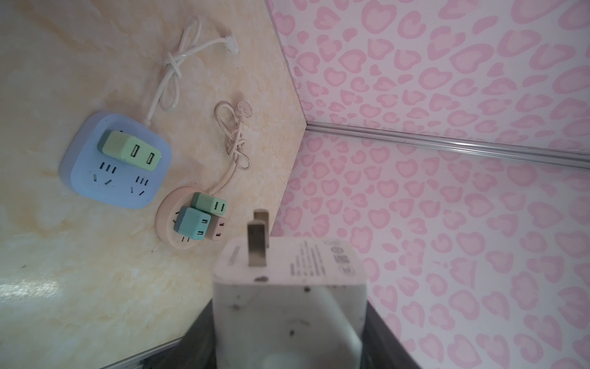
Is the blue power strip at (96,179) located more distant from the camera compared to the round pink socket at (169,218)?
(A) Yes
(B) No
B
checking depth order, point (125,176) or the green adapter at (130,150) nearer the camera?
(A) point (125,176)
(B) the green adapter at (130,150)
B
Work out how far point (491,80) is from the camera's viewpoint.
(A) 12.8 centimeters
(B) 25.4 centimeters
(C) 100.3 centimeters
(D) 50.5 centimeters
D
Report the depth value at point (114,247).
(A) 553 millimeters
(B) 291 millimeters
B
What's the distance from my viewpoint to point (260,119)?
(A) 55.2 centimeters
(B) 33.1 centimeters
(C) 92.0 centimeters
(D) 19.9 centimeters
A
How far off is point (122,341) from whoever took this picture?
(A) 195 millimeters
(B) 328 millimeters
B
